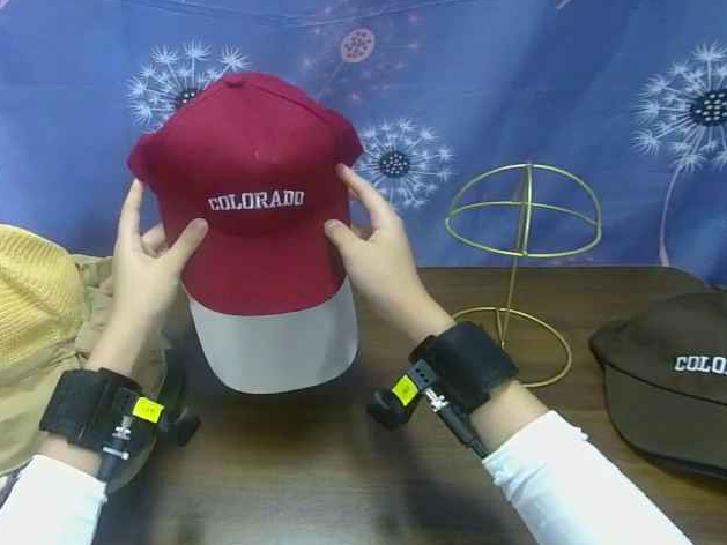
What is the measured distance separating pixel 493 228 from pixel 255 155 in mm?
505

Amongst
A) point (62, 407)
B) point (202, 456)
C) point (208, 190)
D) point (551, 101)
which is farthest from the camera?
point (551, 101)

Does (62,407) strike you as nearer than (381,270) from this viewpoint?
Yes

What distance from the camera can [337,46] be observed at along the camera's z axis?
1.986 feet

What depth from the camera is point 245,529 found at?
1.557 ft

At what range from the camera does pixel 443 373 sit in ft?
1.334

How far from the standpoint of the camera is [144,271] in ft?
1.357

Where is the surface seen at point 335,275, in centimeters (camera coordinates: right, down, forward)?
(-2.5, 0.3, 48.1)

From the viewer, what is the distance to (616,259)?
88.5 centimetres

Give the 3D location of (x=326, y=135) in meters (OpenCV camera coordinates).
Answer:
(-0.030, -0.123, 0.431)

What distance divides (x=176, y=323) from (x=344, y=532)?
0.347 m

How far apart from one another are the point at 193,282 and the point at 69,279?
145mm

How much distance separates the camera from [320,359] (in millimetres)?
552

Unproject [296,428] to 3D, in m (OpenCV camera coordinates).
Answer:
(-0.072, 0.183, 0.573)

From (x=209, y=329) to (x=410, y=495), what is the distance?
259 millimetres

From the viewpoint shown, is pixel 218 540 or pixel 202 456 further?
pixel 202 456

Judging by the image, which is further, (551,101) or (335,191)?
(551,101)

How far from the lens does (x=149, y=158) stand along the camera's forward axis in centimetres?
41.8

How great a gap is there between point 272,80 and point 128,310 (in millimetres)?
235

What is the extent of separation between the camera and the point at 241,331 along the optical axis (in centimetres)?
54.8

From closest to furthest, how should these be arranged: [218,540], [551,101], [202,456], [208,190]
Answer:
[208,190]
[218,540]
[202,456]
[551,101]

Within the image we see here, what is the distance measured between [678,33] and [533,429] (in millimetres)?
577

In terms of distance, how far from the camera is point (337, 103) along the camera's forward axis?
66.5 centimetres
